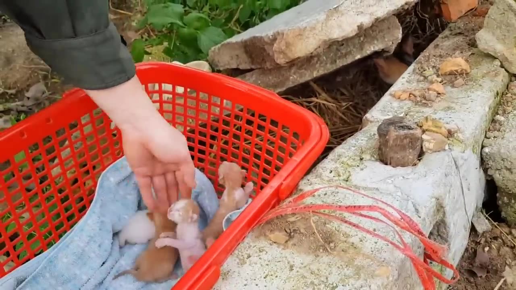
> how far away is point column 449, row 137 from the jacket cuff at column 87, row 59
Straight line: 2 feet.
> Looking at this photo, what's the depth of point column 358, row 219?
I'd estimate 4 feet.
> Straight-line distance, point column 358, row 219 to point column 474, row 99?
Straight line: 1 foot.
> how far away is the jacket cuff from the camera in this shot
It's 3 feet away.
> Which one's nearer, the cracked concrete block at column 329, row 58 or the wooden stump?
The wooden stump is in front.
